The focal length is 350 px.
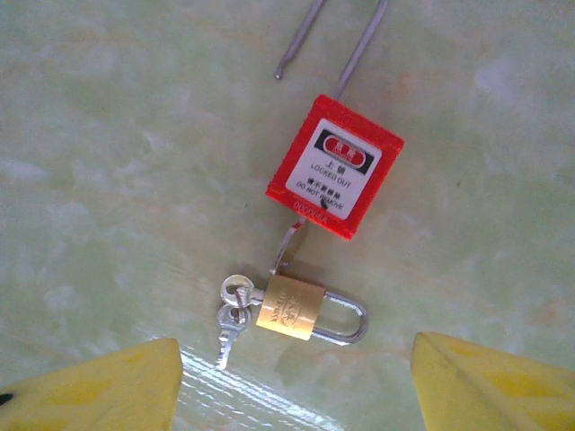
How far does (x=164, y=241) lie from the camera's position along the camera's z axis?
0.517 feet

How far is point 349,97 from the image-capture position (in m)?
0.154

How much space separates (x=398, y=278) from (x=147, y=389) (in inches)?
4.66

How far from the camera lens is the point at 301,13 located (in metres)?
0.152

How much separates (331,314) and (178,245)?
0.249 feet

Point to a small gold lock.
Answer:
[292,307]

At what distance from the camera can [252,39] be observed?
6.01 inches

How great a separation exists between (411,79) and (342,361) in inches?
5.14

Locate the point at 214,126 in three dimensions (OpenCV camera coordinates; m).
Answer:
(-0.034, -0.040, 0.155)

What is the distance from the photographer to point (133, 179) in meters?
0.156

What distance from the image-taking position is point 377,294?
0.159 m

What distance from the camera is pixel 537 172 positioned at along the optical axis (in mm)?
155

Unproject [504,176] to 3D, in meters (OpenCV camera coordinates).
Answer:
(0.096, -0.018, 0.156)

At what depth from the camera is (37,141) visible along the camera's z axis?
0.510 feet

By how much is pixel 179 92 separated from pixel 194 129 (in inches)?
0.70
